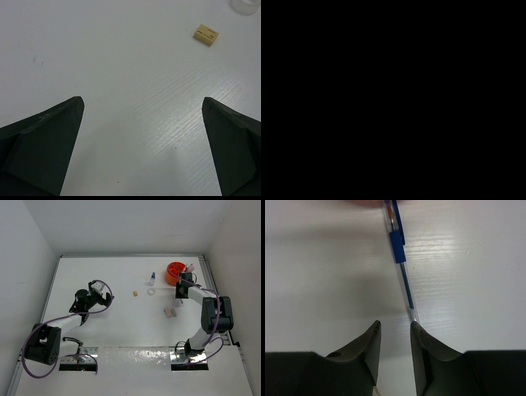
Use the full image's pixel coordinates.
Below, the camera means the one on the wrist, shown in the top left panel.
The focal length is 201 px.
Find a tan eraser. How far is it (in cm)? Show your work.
Position in the image: (206, 35)
Edge pixels: (196, 30), (214, 40)
Size in the image = √((214 - 196)² + (40 - 30)²) = 21 px
Real size ≈ 3.2 cm
Distance = focal length × real size / size in the image = 201 × 3.2 / 21 = 30.6 cm
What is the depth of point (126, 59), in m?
0.300
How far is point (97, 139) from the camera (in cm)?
25.0
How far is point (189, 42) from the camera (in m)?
0.315
